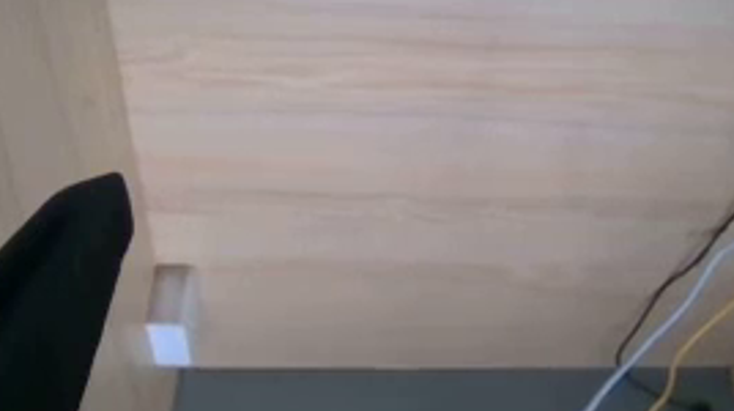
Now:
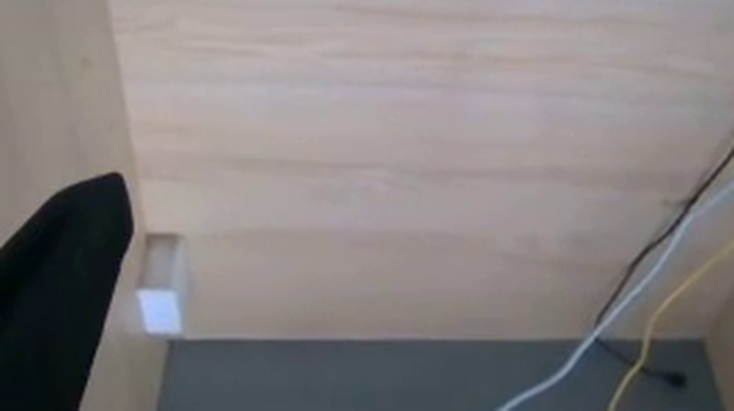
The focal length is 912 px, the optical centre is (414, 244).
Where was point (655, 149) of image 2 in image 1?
[683, 179]
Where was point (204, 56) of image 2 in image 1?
[213, 89]
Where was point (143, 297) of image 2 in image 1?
[151, 330]
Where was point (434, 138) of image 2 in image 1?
[452, 169]
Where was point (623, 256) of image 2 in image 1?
[647, 286]
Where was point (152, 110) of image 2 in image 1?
[160, 144]
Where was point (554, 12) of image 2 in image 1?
[578, 42]
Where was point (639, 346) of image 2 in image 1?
[665, 378]
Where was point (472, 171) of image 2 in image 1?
[491, 202]
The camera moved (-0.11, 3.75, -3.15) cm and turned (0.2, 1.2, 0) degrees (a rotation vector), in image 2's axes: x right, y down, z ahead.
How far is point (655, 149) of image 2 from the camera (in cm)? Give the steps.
Same point in image 1: (683, 179)
Lens distortion: small
Without the rotation = (683, 179) rotated by (-0.2, -1.2, 0) degrees = (662, 183)
Shift in y = 183 − 149 = 34 px
Pixels from centre = 183 − 244 = -61 px
Depth = (focal length × move down − pixels from centre × move ahead) / shift = (912 × 3.75 − (-61) × (-3.15)) / 34 = (3420 − 192.15) / 34 = 3227.85 / 34 = 94.9 cm
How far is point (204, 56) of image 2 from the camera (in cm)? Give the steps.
Same point in image 1: (213, 89)
Lens distortion: small
Without the rotation = (213, 89) rotated by (-0.2, -1.2, 0) degrees = (193, 92)
Shift in y = 92 − 56 = 36 px
Pixels from centre = 92 − 244 = -152 px
Depth = (focal length × move down − pixels from centre × move ahead) / shift = (912 × 3.75 − (-152) × (-3.15)) / 36 = (3420 − 478.8) / 36 = 2941.2 / 36 = 81.7 cm
